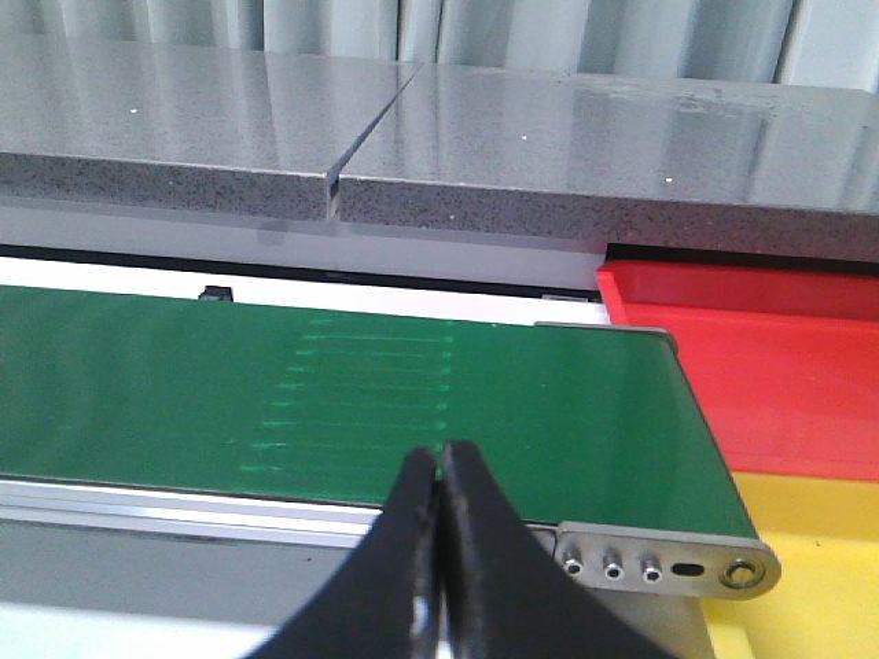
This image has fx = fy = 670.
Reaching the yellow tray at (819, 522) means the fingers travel 186 millimetres to the right, 145 millimetres down and 184 millimetres forward.
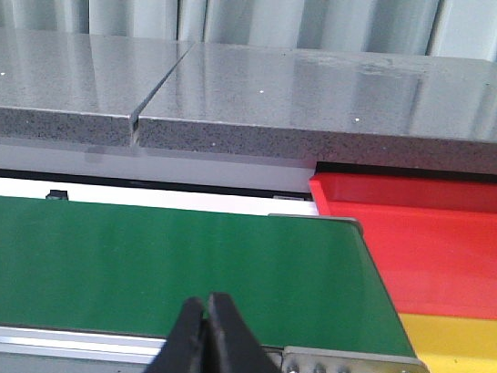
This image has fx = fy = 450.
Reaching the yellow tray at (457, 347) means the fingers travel 187 millimetres to the right, 146 millimetres down and 186 millimetres forward.
